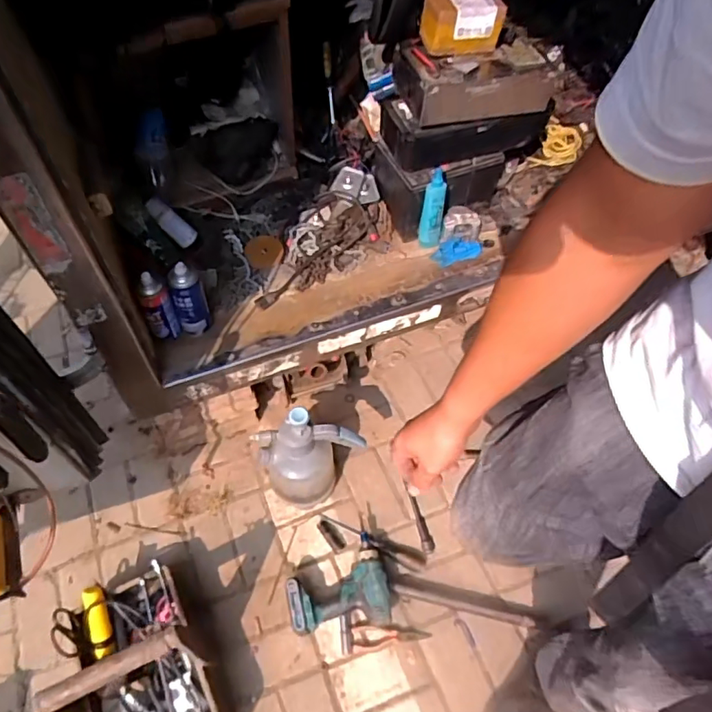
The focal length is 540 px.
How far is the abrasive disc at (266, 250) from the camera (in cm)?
124.6
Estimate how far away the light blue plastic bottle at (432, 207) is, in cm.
118.0
